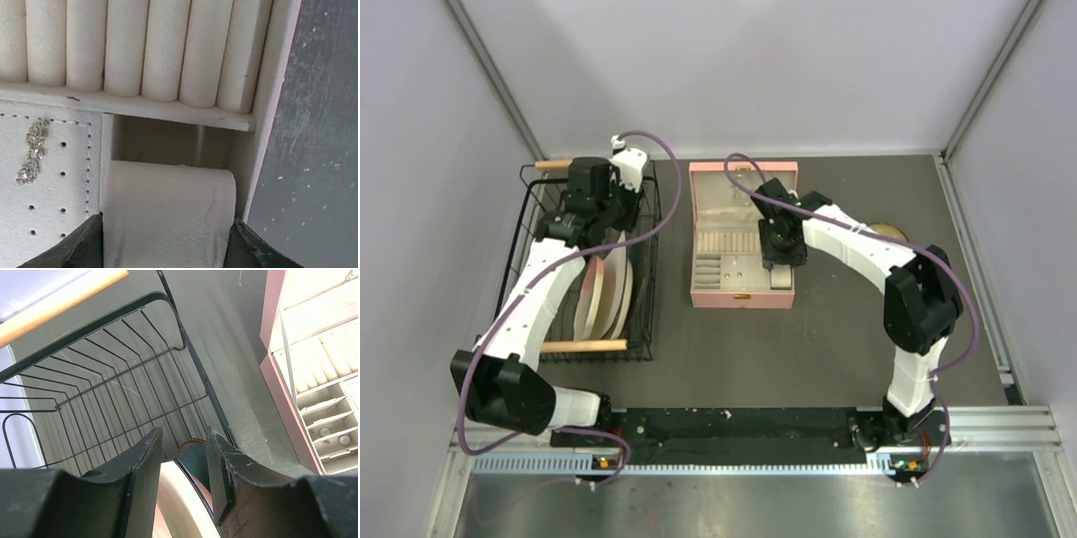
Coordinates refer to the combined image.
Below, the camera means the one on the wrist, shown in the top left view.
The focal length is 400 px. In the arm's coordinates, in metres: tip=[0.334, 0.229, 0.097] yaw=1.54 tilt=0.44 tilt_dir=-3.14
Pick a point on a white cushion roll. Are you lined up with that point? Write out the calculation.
White cushion roll: at (166, 246)
Spot straight below the gripper: (165, 222)
Offset right in the image ≈ 0.001 m
Offset up in the image ≈ 0.002 m
Image right, in the arm's axes = (cos(yaw), sin(yaw)) = (cos(1.54), sin(1.54)) = (0.031, 1.000)
Image up, in the arm's axes = (-sin(yaw), cos(yaw)) = (-1.000, 0.031)
Move = offset right × image right + offset up × image up = 0.001 × (0.031, 1.000) + 0.002 × (-1.000, 0.031) = (-0.002, 0.001) m
New position = tip + move = (0.334, 0.229) + (-0.002, 0.001) = (0.332, 0.230) m
Length of the move = √((-0.002)² + 0.001²) = 0.002 m
Lined up (within 0.02 m)? 0.002 < 0.02, so yes
